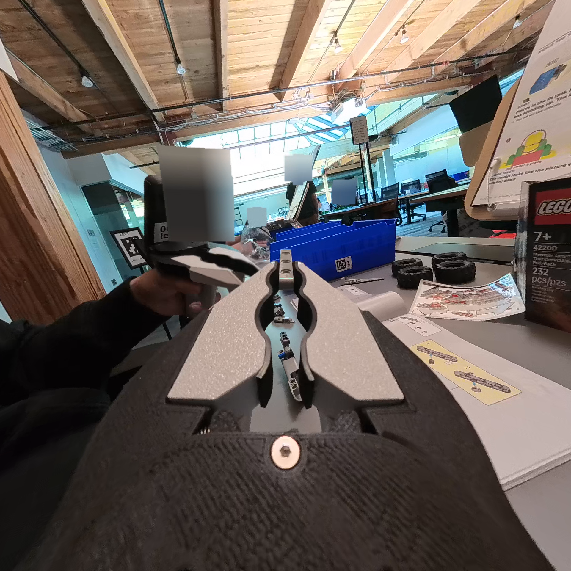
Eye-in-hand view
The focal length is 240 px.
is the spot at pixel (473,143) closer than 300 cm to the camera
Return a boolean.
true

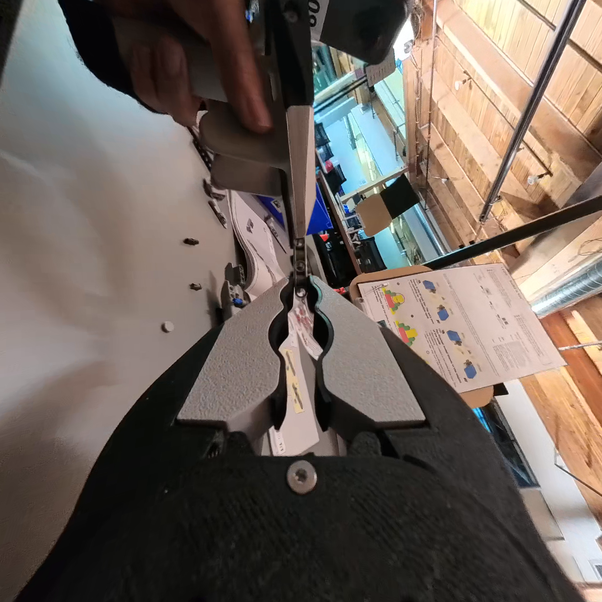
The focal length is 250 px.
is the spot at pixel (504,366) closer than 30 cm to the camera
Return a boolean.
false

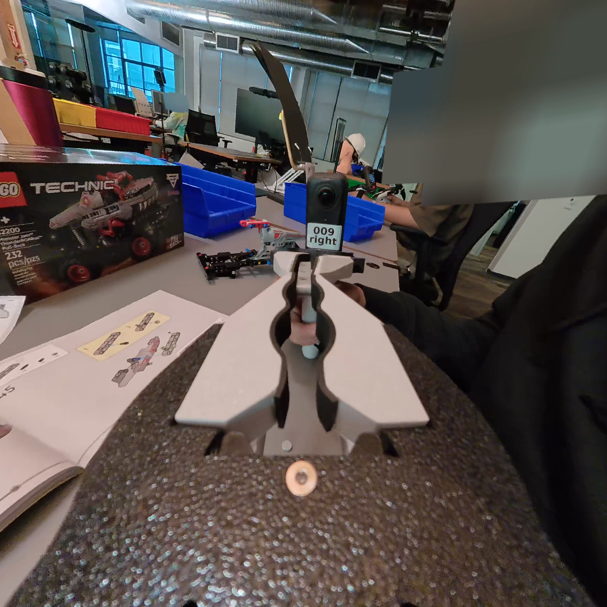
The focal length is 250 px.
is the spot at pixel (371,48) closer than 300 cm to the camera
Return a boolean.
false

